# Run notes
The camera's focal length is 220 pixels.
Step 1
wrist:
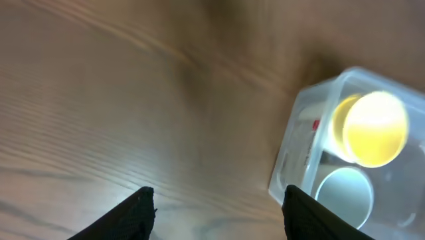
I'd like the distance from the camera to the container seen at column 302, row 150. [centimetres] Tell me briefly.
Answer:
Somewhere near 24.8 cm.
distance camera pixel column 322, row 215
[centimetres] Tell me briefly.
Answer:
The camera is 6.6 cm from pixel column 322, row 215.
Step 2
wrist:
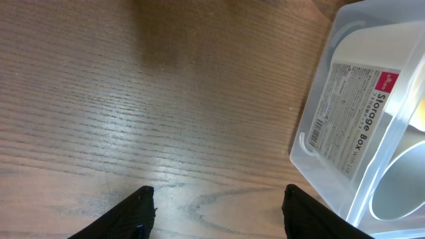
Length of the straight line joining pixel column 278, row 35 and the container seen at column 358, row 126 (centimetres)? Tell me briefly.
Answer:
Around 9.9 cm, point to point.
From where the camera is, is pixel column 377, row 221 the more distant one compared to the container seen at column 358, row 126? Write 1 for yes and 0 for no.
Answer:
1
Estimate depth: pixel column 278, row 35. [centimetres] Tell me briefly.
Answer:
It's 18.9 cm away.
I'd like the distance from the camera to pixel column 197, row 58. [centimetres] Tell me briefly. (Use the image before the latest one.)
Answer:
Around 28.7 cm.
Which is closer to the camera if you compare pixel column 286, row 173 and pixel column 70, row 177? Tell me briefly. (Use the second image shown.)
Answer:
It's pixel column 70, row 177.
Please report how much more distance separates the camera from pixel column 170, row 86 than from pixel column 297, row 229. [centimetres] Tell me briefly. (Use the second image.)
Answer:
My estimate is 10.1 cm.
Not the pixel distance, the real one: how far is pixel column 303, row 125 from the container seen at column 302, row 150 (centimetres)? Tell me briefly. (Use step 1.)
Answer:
Best guess: 3.5 cm.
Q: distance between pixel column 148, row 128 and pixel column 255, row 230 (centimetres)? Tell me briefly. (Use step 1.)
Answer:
Estimated: 21.2 cm.
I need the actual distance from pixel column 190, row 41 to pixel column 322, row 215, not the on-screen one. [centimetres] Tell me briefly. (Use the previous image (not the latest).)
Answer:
Approximately 26.5 cm.
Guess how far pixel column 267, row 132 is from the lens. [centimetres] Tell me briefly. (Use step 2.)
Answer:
Maybe 22.6 cm.
